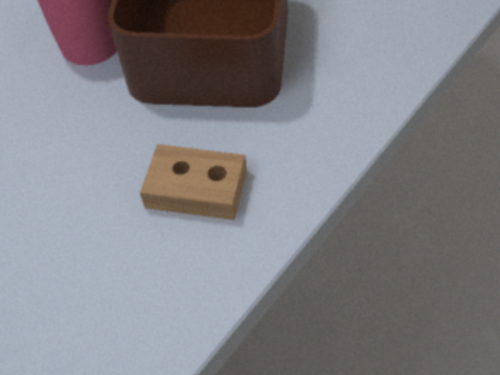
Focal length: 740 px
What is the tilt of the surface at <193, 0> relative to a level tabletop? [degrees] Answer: 2°
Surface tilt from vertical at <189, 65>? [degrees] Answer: 0°
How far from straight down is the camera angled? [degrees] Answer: 35°
